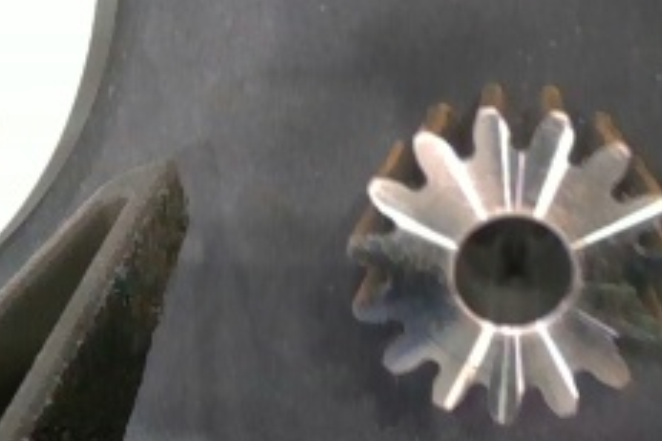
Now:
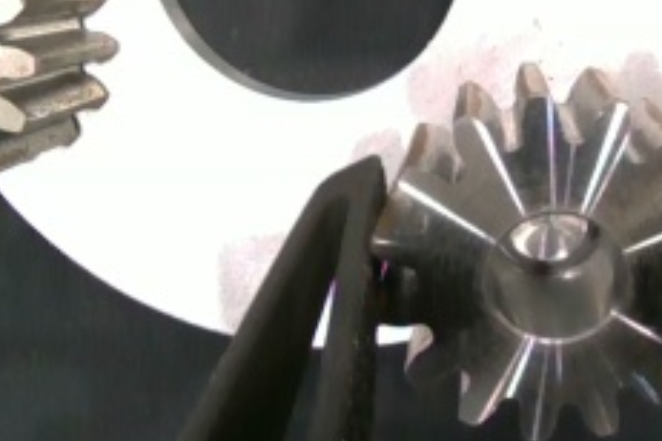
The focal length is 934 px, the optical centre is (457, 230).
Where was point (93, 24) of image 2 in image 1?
out of view
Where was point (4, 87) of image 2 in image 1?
out of view
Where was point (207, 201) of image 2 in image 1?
out of view
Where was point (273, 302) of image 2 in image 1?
on the gripper
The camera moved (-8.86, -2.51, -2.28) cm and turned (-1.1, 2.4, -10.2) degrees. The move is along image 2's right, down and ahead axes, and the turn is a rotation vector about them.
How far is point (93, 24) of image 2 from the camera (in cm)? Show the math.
Match in image 1: out of view, so can't triangulate
Estimated depth ≈ 15.2 cm
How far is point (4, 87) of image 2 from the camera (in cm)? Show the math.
Match in image 1: out of view, so can't triangulate
Estimated depth ≈ 12.9 cm
